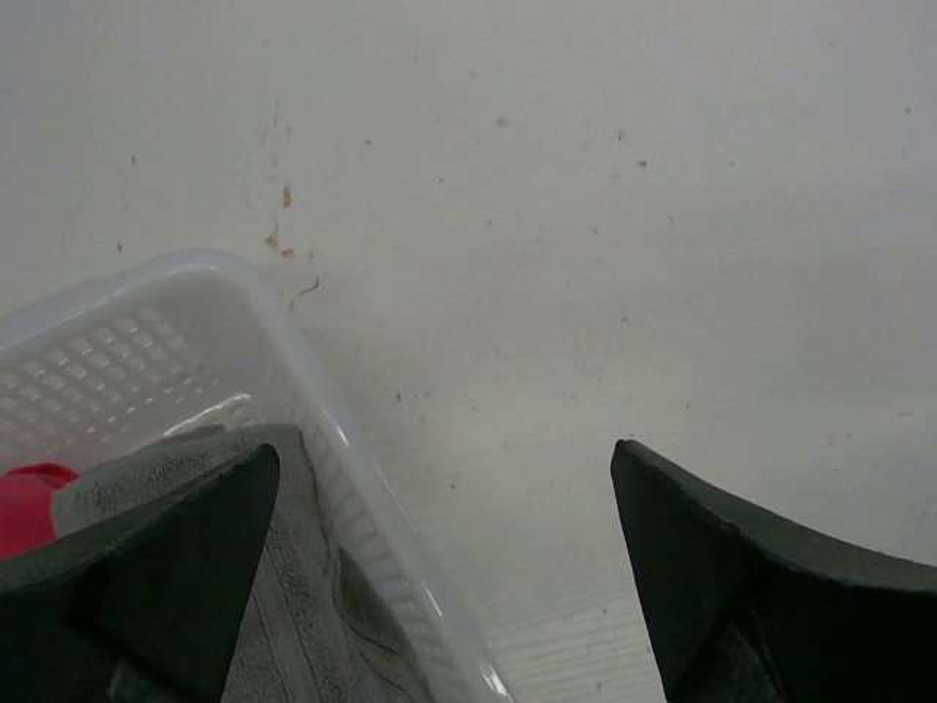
What direction, left or right, puts the gripper in line with the grey towel near 319,637? -> Left
